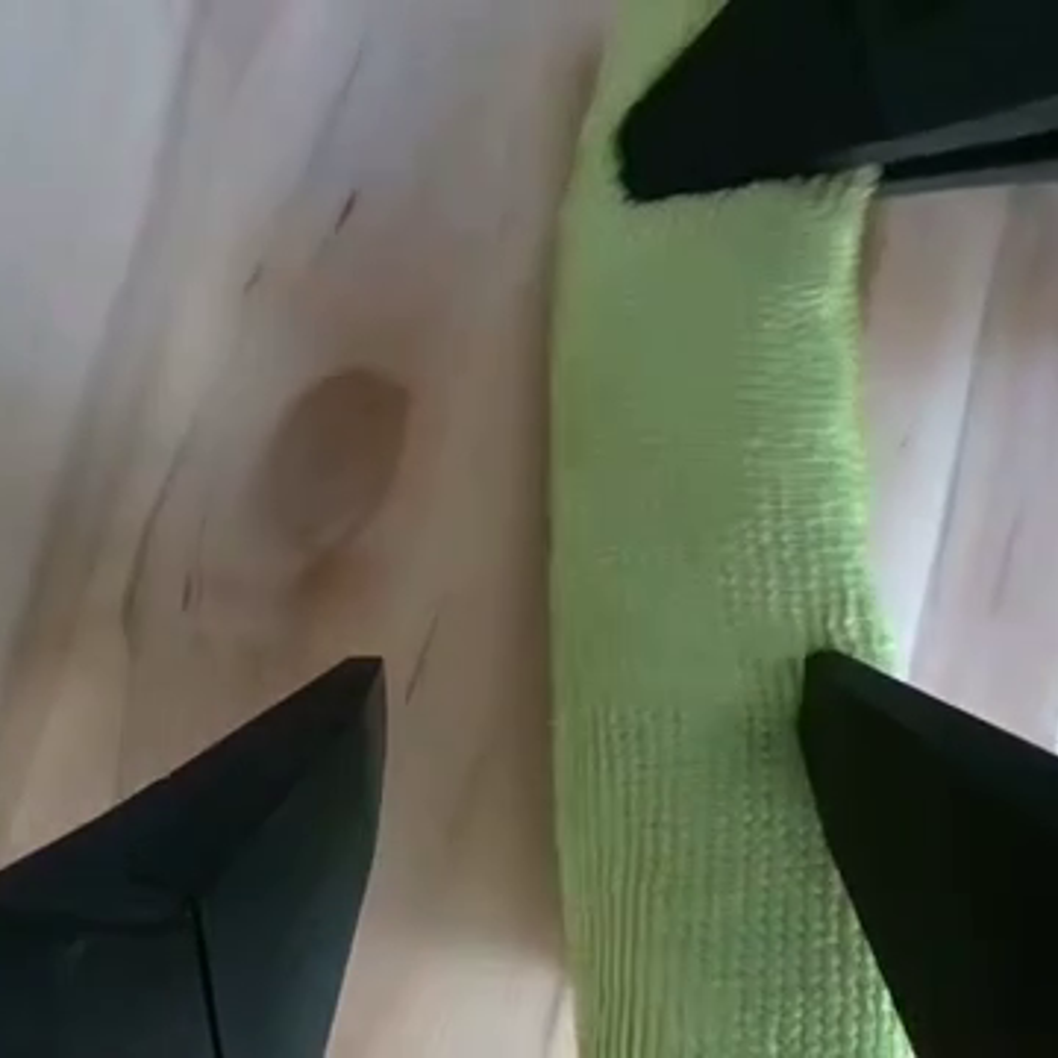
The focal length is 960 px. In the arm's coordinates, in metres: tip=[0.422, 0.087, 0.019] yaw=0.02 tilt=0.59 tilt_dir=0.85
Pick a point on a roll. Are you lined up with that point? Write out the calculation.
Roll: pixel (703, 589)
Spot straight below the gripper: (501, 676)
Offset right in the picture ≈ 0.015 m
Offset up in the picture ≈ 0.012 m
Picture right, in the arm's axes = (cos(yaw), sin(yaw)) = (cos(0.02), sin(0.02)) = (1.000, 0.020)
Picture up, in the arm's axes = (-sin(yaw), cos(yaw)) = (-0.020, 1.000)
Move = offset right × picture right + offset up × picture up = 0.015 × (1.000, 0.020) + 0.012 × (-0.020, 1.000) = (0.015, 0.012) m
Target = tip + move = (0.422, 0.087) + (0.015, 0.012) = (0.437, 0.099) m
Distance to move = √(0.015² + 0.012²) = 0.019 m
Lined up (within 0.02 m)? 0.019 < 0.02, so yes
